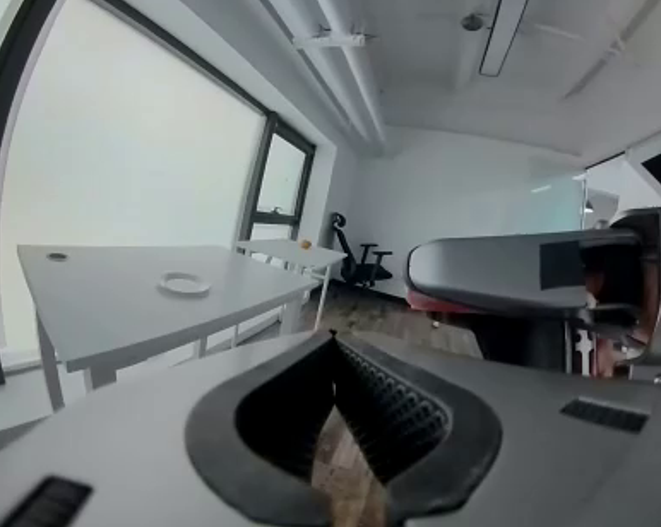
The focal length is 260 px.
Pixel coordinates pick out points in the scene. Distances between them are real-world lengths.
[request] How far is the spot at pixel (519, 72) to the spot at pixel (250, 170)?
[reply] About 11.1 feet.
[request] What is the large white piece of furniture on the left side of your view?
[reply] It is a white table.
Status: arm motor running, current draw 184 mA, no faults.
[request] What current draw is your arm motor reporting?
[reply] 184 mA
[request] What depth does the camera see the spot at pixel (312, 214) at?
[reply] About 9.3 feet.
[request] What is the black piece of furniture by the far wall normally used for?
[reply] Sitting on
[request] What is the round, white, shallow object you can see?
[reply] A plate
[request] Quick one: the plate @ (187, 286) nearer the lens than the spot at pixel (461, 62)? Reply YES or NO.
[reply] YES.
